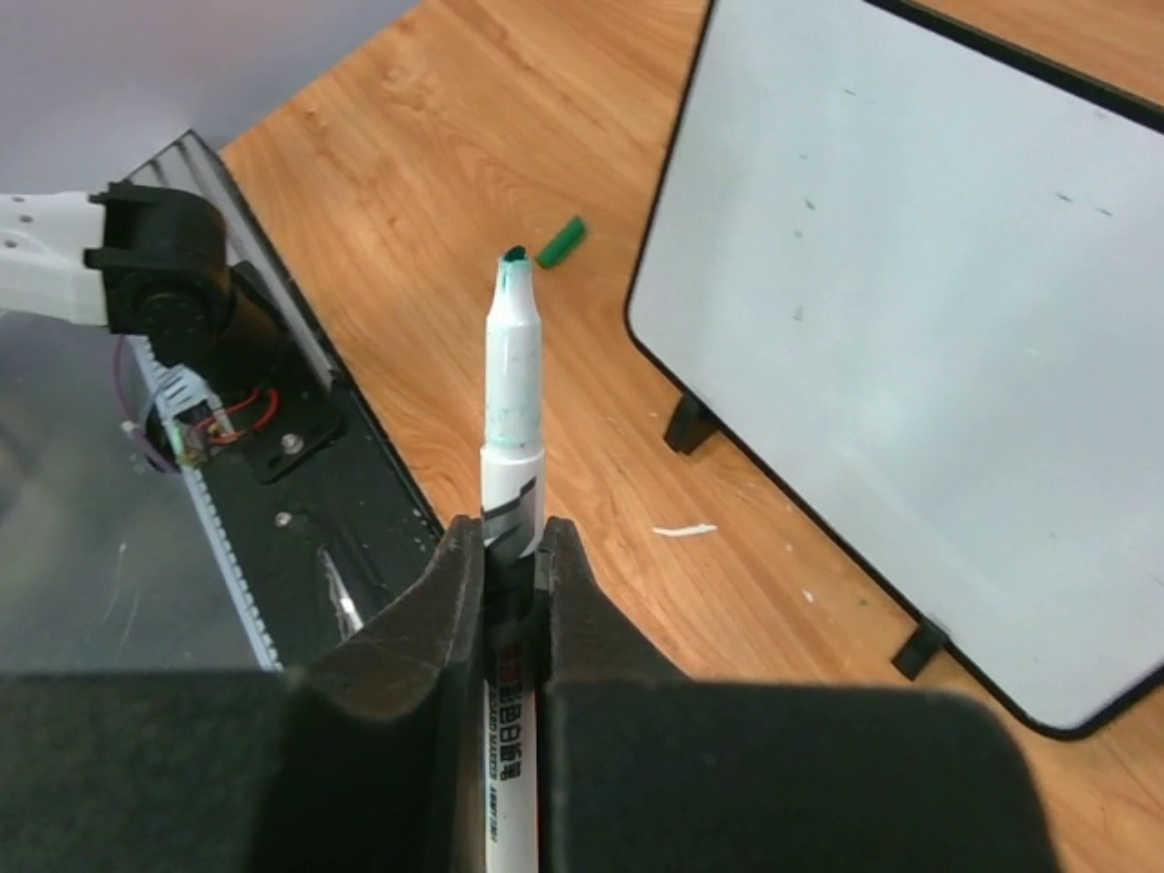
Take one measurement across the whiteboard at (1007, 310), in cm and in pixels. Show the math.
Physical size ≈ 20.5 cm
Endpoints: (900, 593), (1088, 100)
Apparent size = sqrt((1088 - 900)^2 + (593 - 100)^2) = 528 px
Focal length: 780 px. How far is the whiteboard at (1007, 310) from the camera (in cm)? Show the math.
Distance = focal length * physical size / apparent size = 780 * 20.5 / 528 = 30.3 cm
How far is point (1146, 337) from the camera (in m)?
0.244
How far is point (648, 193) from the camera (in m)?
0.528
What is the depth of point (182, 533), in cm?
52.5
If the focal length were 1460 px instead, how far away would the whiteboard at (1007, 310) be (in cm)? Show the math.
Distance = focal length * physical size / apparent size = 1460 * 20.5 / 528 = 56.7 cm
